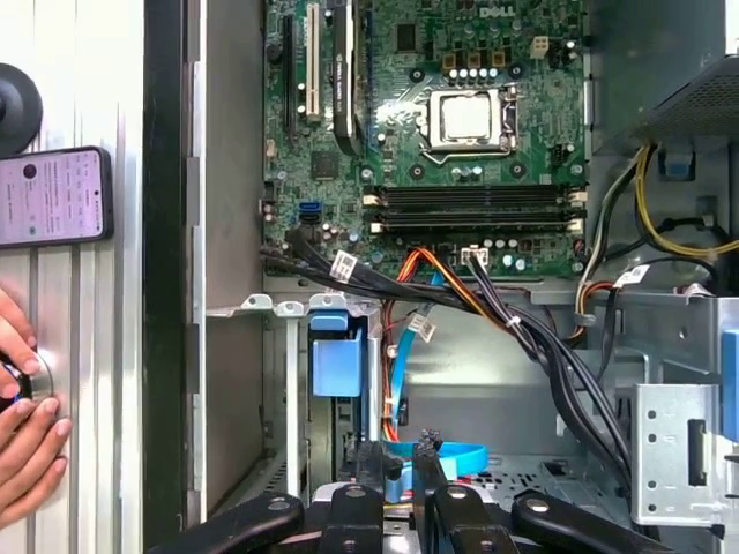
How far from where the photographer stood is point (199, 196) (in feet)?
0.678

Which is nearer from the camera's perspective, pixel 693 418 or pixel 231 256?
pixel 693 418

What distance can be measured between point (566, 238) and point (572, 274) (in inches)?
1.06

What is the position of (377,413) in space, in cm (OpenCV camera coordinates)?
(0.4, 6.4, 22.2)

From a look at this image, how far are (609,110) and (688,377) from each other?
0.647 ft

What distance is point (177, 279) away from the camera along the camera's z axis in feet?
0.661

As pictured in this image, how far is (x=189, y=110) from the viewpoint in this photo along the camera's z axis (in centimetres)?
20.7

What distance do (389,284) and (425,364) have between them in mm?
109

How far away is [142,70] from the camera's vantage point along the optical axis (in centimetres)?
20.4

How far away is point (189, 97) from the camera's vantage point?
0.207 metres

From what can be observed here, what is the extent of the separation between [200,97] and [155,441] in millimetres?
157

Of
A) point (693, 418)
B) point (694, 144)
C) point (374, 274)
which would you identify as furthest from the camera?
point (694, 144)

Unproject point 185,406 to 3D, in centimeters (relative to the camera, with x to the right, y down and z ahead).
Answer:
(-8.3, 5.6, 20.5)

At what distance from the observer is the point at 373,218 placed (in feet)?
1.106

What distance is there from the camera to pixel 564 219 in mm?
327

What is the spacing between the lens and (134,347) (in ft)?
1.272

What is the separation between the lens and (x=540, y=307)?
35.1 cm

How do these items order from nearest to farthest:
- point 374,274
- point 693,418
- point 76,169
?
point 693,418
point 374,274
point 76,169

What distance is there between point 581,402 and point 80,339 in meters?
0.397

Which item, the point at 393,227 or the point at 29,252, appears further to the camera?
the point at 29,252

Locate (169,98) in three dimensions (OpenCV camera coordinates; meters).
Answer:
(-0.090, -0.082, 0.202)

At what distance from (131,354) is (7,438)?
0.108m

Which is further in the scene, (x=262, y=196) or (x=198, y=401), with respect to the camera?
(x=262, y=196)
